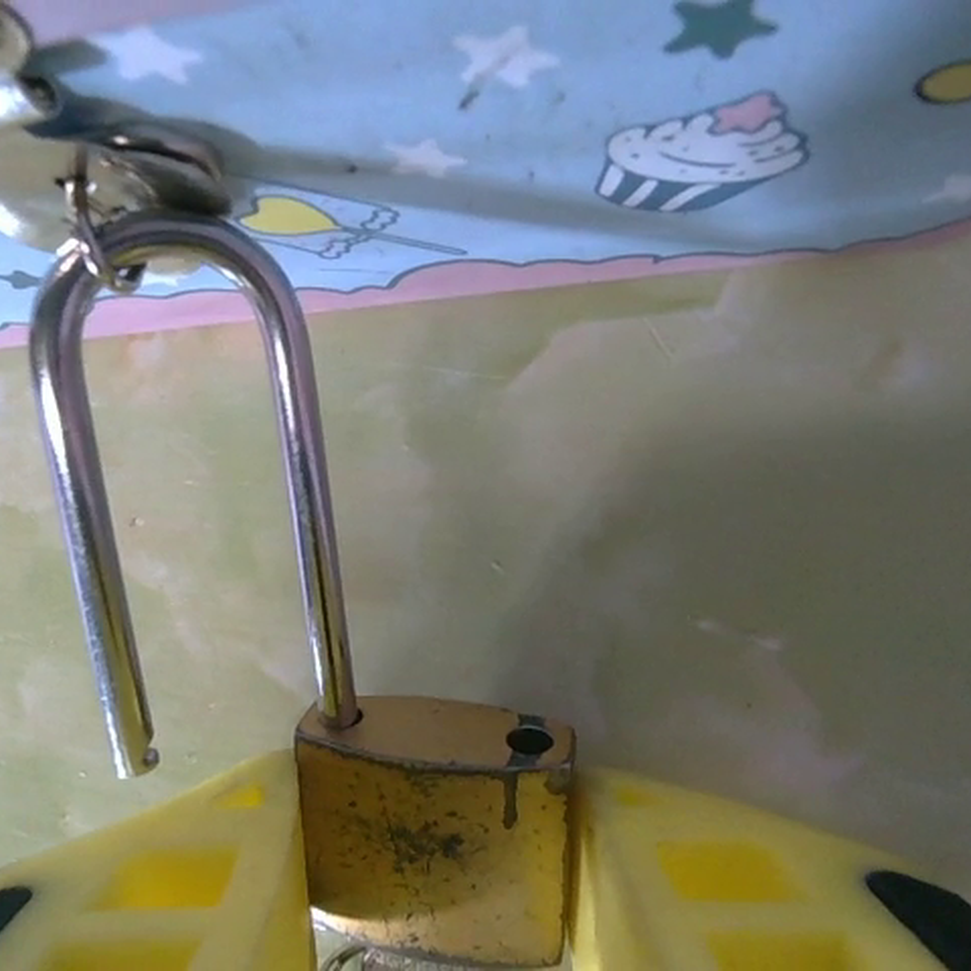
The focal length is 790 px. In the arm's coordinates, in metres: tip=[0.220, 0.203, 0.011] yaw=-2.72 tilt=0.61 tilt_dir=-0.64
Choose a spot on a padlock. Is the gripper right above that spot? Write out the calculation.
Padlock: pixel (431, 852)
Spot straight below the gripper: (447, 795)
Offset right in the image ≈ 0.004 m
Offset up in the image ≈ -0.001 m
Image right, in the arm's axes = (cos(yaw), sin(yaw)) = (cos(-2.72), sin(-2.72)) = (-0.912, -0.409)
Image up, in the arm's axes = (-sin(yaw), cos(yaw)) = (0.409, -0.912)
Move = offset right × image right + offset up × image up = 0.004 × (-0.912, -0.409) + (-0.001) × (0.409, -0.912) = (-0.004, -0.001) m
New position = tip + move = (0.220, 0.203) + (-0.004, -0.001) = (0.216, 0.202) m
Length of the move = √((-0.004)² + (-0.001)²) = 0.004 m
Lined up (within 0.02 m)? 0.004 < 0.02, so yes
